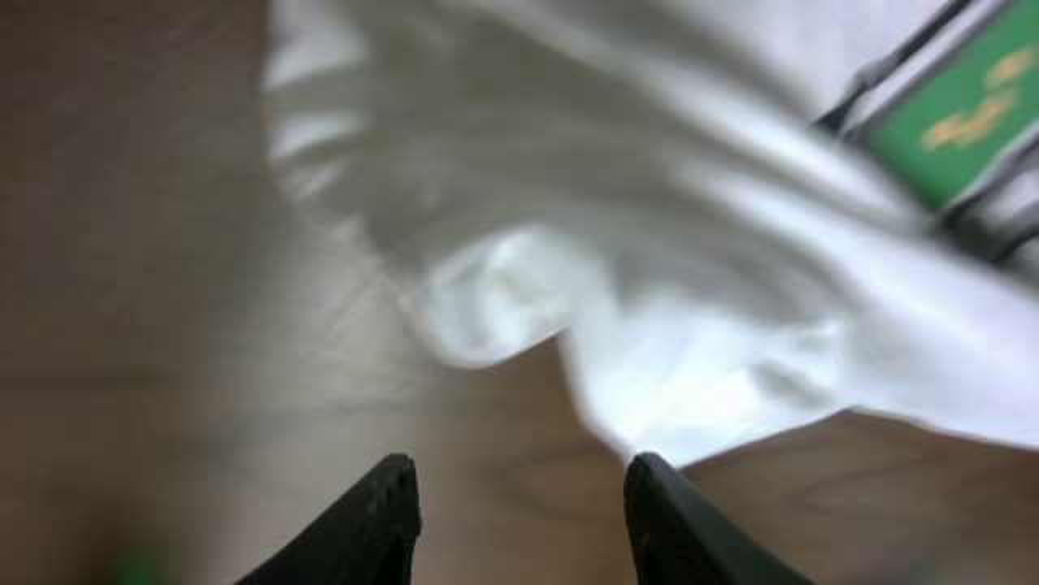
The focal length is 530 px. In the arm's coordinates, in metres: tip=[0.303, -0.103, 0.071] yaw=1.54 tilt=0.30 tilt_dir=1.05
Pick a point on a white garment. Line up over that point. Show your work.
White garment: at (560, 148)
Where the gripper would land: (450, 254)
Offset right in the picture: about 0.034 m
Offset up in the picture: about 0.031 m
Picture right, in the arm's axes = (cos(yaw), sin(yaw)) = (cos(1.54), sin(1.54)) = (0.031, 1.000)
Picture up, in the arm's axes = (-sin(yaw), cos(yaw)) = (-1.000, 0.031)
Move = offset right * picture right + offset up * picture up = 0.034 * (0.031, 1.000) + 0.031 * (-1.000, 0.031) = (-0.030, 0.035) m
Target = tip + move = (0.303, -0.103) + (-0.030, 0.035) = (0.273, -0.068) m
Length of the move = sqrt((-0.030)^2 + 0.035^2) = 0.046 m
Lined up already (within 0.02 m)? 0.046 >= 0.02, so no
